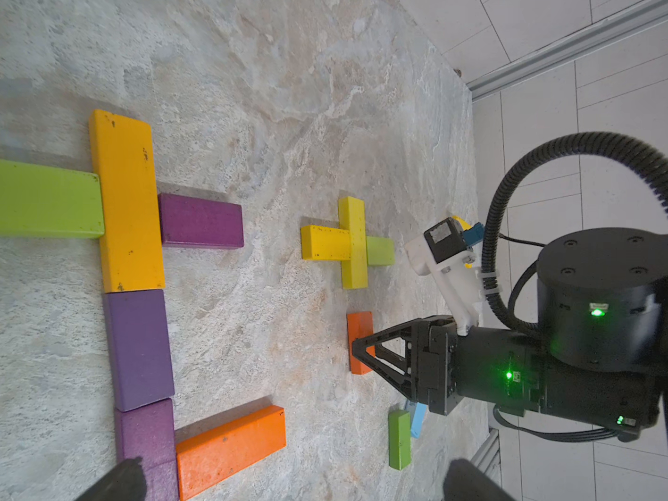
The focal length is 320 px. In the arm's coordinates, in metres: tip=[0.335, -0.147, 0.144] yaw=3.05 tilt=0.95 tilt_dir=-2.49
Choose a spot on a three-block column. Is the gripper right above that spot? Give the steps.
Three-block column: pixel (137, 345)
Spot straight below the gripper: (147, 405)
Gap right in the image: about -0.007 m
Gap up in the image: about 0.032 m
Image right, in the arm's axes = (cos(yaw), sin(yaw)) = (cos(3.05), sin(3.05)) = (-0.996, 0.091)
Image up, in the arm's axes = (-sin(yaw), cos(yaw)) = (-0.091, -0.996)
Move = gap right * image right + gap up * image up = -0.007 * (-0.996, 0.091) + 0.032 * (-0.091, -0.996) = (0.004, -0.033) m
Goal = tip + move = (0.335, -0.147) + (0.004, -0.033) = (0.339, -0.180) m
Length of the move = sqrt(0.004^2 + (-0.033)^2) = 0.033 m
Lined up (within 0.02 m)? 0.033 >= 0.02, so no
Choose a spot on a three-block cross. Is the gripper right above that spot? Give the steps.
Three-block cross: pixel (353, 243)
Spot straight below the gripper: (147, 405)
Gap right in the image: about 0.195 m
Gap up in the image: about 0.119 m
Image right, in the arm's axes = (cos(yaw), sin(yaw)) = (cos(3.05), sin(3.05)) = (-0.996, 0.091)
Image up, in the arm's axes = (-sin(yaw), cos(yaw)) = (-0.091, -0.996)
Move = gap right * image right + gap up * image up = 0.195 * (-0.996, 0.091) + 0.119 * (-0.091, -0.996) = (-0.205, -0.101) m
Goal = tip + move = (0.335, -0.147) + (-0.205, -0.101) = (0.130, -0.248) m
Length of the move = sqrt((-0.205)^2 + (-0.101)^2) = 0.229 m
Lined up (within 0.02 m)? 0.229 >= 0.02, so no
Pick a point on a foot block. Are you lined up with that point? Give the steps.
Foot block: pixel (230, 451)
Spot straight below the gripper: (147, 405)
Gap right in the image: about 0.056 m
Gap up in the image: about -0.037 m
Image right, in the arm's axes = (cos(yaw), sin(yaw)) = (cos(3.05), sin(3.05)) = (-0.996, 0.091)
Image up, in the arm's axes = (-sin(yaw), cos(yaw)) = (-0.091, -0.996)
Move = gap right * image right + gap up * image up = 0.056 * (-0.996, 0.091) + (-0.037) * (-0.091, -0.996) = (-0.052, 0.042) m
Goal = tip + move = (0.335, -0.147) + (-0.052, 0.042) = (0.283, -0.105) m
Length of the move = sqrt((-0.052)^2 + 0.042^2) = 0.067 m
Lined up (within 0.02 m)? 0.067 >= 0.02, so no
